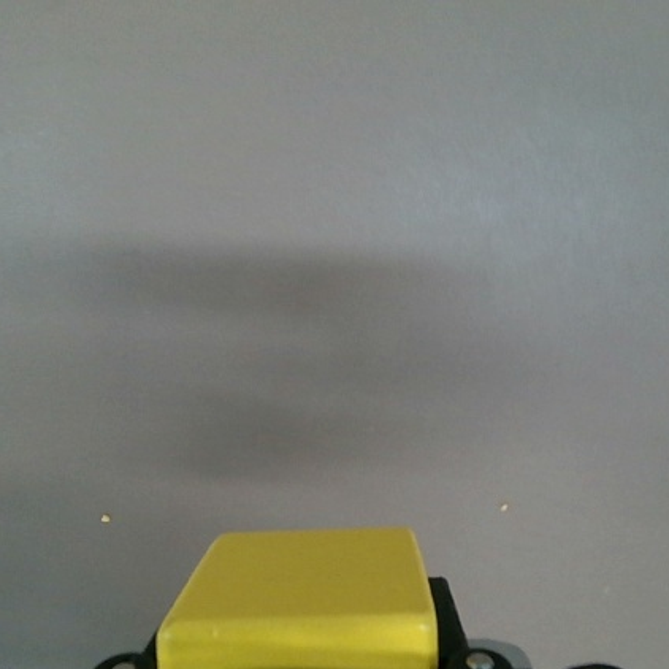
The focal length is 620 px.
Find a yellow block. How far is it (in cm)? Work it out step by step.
Location: (298, 634)
Opposite edges: (157, 644), (436, 644)
Apparent span = 436 − 157 = 279 px
Physical span ≈ 4.9 cm
Depth = focal length × physical span / apparent span = 620 × 4.9 / 279 = 10.9 cm
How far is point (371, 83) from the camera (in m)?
0.315
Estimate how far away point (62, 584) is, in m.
0.402
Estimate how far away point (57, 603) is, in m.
0.406
